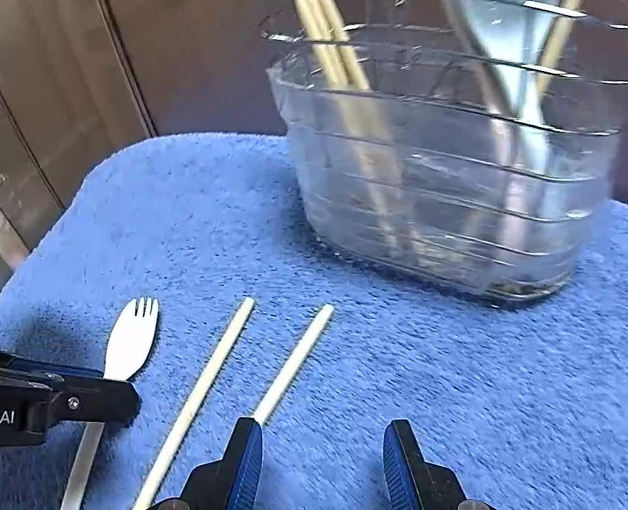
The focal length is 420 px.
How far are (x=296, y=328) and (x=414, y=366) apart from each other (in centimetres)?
5.6

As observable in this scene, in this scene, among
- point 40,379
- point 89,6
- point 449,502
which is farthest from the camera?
point 89,6

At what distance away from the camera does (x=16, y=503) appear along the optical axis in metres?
0.14

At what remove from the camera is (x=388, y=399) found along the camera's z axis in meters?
0.16

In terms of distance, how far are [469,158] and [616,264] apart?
0.12 m

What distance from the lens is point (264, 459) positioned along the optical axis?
14.8 cm

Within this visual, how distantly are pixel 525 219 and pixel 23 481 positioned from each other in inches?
10.10

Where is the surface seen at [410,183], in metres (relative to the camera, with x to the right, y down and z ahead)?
(0.038, -0.029, 0.163)

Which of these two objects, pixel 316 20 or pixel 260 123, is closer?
pixel 316 20

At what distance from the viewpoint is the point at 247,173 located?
28.0cm

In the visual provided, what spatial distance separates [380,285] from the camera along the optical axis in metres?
0.20

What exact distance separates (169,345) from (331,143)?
0.394 ft

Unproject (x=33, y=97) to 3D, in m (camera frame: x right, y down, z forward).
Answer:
(-0.317, -0.196, 0.382)

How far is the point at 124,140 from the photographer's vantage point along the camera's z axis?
0.39m

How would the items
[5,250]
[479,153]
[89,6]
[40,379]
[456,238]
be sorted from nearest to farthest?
[40,379], [479,153], [456,238], [89,6], [5,250]

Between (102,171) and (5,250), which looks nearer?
(102,171)

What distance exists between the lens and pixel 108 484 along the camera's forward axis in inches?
5.76

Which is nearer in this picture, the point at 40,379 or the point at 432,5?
the point at 40,379

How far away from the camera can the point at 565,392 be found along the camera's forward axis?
0.15 m

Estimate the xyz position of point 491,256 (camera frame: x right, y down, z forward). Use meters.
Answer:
(0.073, -0.001, 0.164)

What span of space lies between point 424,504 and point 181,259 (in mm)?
192

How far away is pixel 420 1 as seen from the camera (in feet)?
0.65

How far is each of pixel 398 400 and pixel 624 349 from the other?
0.11 m
